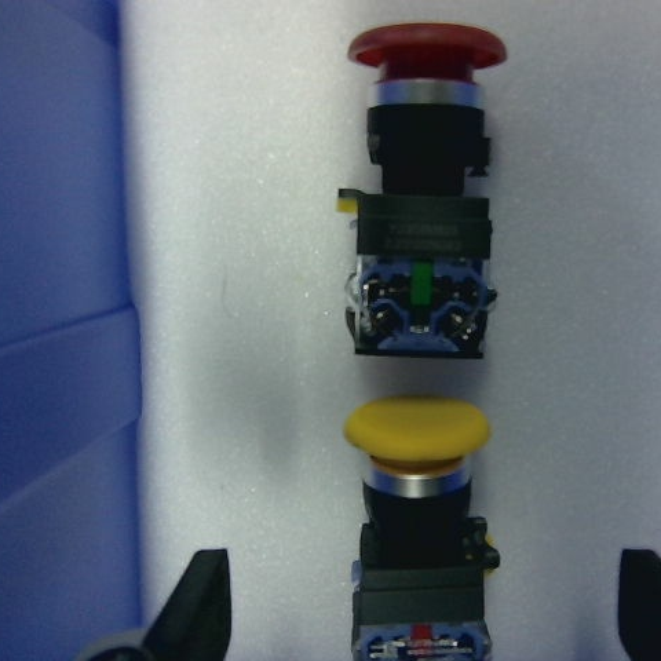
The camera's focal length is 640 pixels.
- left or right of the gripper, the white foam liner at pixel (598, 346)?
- Right
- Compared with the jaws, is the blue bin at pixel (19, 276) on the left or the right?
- Left
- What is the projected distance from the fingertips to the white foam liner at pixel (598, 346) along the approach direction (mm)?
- 33 millimetres
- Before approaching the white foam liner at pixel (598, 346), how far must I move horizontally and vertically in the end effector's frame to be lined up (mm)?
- 51 millimetres to the right; 50 millimetres up
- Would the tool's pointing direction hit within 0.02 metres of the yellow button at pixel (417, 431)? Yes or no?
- No
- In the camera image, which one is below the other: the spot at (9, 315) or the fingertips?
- The fingertips
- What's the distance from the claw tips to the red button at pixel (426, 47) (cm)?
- 12.3 centimetres
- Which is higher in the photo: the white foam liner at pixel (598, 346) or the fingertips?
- The white foam liner at pixel (598, 346)
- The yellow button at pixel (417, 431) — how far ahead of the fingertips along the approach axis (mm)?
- 7 millimetres
